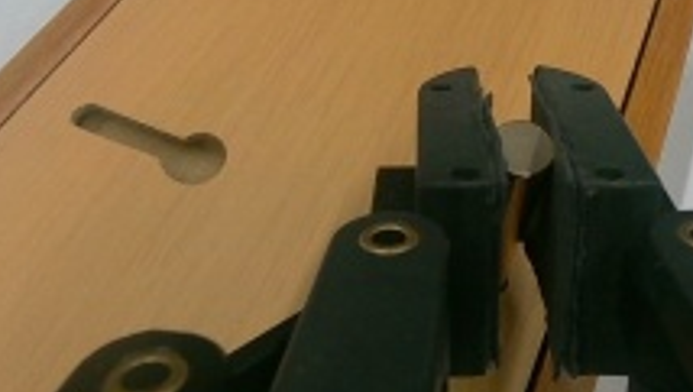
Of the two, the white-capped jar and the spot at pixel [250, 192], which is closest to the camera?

can't see any white-capped jar

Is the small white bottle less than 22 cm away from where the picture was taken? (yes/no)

not in this picture

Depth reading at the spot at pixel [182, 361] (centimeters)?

6.5 cm

